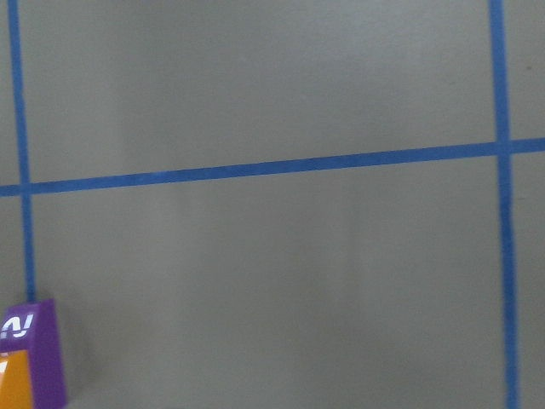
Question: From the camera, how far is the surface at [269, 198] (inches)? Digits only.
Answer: 12.5

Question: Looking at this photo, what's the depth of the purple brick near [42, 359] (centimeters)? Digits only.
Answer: 32.8

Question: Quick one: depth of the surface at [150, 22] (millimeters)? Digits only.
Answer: 328

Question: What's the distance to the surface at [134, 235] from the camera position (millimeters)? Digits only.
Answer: 334

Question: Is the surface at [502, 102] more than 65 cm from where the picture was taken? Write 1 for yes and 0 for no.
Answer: 0

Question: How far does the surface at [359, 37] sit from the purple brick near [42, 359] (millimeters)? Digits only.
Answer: 368

